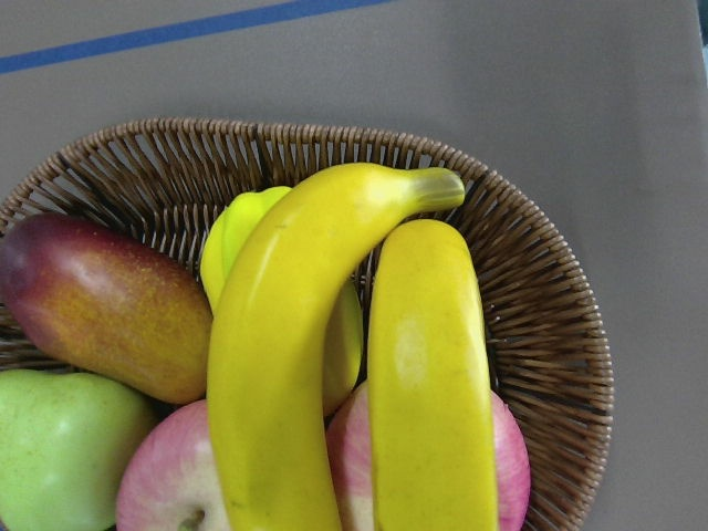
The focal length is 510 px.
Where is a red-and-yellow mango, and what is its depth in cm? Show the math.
Position in the image: (106, 310)
Edge pixels: (82, 368), (132, 239)
Size in the image = √((132 - 82)² + (368 - 239)²) = 138 px
True size ≈ 6.1 cm
Distance = focal length · true size / size in the image = 510 · 6.1 / 138 = 22.5 cm
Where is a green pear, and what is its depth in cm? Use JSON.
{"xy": [55, 454], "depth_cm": 21.3}
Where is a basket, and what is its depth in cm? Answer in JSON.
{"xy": [553, 331], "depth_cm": 22.0}
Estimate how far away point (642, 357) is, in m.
0.245
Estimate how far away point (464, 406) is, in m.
0.130
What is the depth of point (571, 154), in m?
0.254
